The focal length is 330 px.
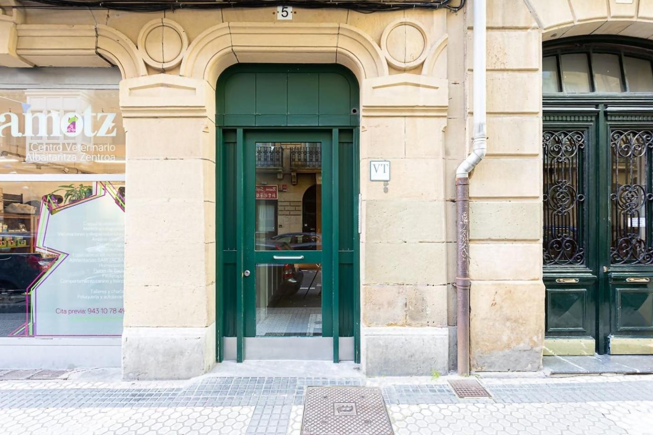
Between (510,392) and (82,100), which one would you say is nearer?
(510,392)

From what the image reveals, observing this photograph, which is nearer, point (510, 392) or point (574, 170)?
point (510, 392)

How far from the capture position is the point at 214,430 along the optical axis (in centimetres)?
294

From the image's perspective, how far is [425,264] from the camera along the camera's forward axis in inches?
154

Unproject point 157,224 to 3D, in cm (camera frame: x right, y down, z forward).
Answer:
(-201, 8, 388)

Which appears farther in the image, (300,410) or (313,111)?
(313,111)

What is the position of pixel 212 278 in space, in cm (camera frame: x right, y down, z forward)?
(-142, 77, 409)

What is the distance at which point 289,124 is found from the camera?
13.9ft

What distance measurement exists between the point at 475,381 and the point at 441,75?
3621 mm

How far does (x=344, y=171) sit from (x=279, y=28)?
188 centimetres

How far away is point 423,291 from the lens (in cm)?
392

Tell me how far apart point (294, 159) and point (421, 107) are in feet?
5.61

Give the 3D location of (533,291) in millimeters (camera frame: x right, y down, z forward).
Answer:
(2462, 878, 3898)

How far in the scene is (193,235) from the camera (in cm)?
388

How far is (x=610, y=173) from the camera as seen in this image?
4418mm

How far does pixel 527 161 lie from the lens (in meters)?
3.93

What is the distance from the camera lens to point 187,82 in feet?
12.8

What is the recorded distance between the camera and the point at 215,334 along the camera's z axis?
4199 mm

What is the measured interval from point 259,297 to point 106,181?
253cm

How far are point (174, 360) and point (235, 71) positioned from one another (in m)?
3.66

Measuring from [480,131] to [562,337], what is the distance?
3.00 metres
